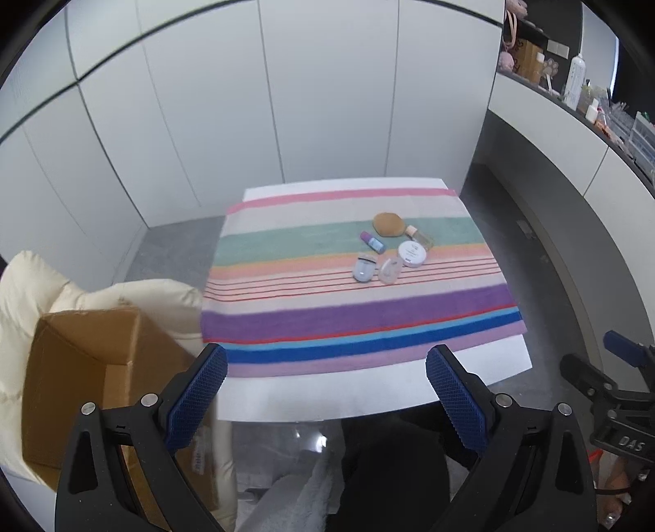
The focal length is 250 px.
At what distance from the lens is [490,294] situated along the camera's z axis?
1.346 ft

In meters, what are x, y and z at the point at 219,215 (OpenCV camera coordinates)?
(-0.559, -0.328, 1.220)

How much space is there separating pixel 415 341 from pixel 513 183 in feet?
5.30

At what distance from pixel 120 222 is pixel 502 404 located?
149.5cm

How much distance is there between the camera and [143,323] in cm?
22.0

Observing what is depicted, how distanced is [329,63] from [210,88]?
449 millimetres

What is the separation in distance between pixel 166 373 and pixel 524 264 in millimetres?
1429

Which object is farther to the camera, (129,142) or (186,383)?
(129,142)

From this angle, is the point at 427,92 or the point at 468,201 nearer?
the point at 427,92

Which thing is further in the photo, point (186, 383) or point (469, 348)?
point (469, 348)

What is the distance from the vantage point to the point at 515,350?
0.34m

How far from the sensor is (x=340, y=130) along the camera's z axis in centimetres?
88.5

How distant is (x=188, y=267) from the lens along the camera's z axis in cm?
104.2

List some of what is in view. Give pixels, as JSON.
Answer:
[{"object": "open brown cardboard box", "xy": [82, 368]}]

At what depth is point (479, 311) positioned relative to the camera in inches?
15.48

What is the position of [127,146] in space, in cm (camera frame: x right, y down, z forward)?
(-92.8, -61.5, 78.6)

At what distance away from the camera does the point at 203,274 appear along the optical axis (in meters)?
1.02

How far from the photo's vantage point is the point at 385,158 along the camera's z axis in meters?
0.99
